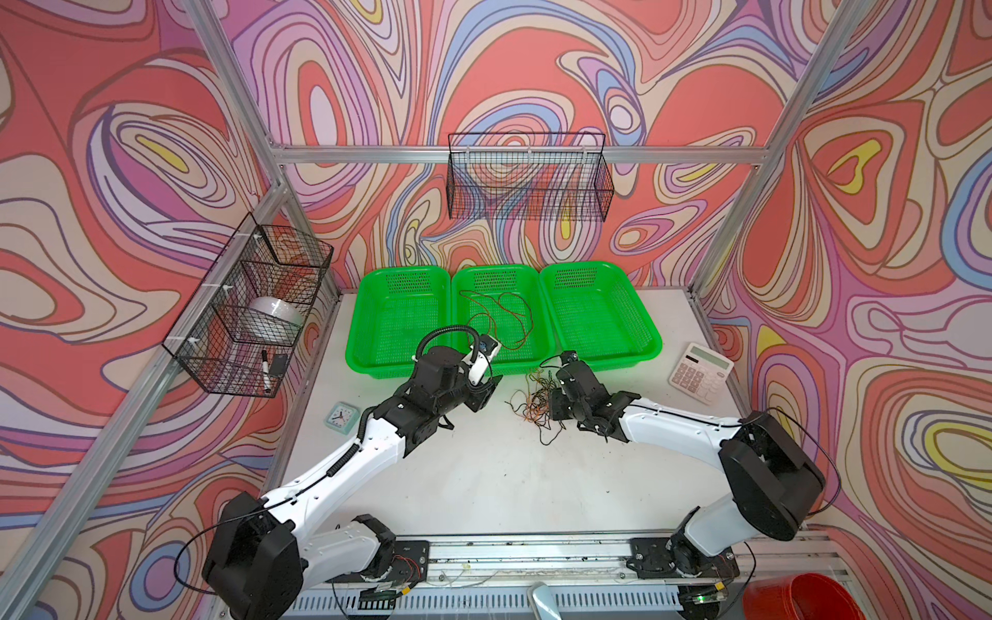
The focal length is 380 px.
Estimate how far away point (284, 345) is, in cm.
77.1
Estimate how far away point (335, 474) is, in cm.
46.7
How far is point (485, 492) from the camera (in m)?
0.84
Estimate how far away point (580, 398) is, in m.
0.71
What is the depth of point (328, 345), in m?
1.09
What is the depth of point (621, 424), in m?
0.63
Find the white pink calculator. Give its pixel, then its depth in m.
(695, 374), 1.018 m
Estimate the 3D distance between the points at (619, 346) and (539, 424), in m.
0.35
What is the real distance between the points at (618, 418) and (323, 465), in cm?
44.7
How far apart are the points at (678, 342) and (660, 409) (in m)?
0.58
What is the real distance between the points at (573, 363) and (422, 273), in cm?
63.1
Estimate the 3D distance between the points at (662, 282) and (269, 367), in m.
1.17
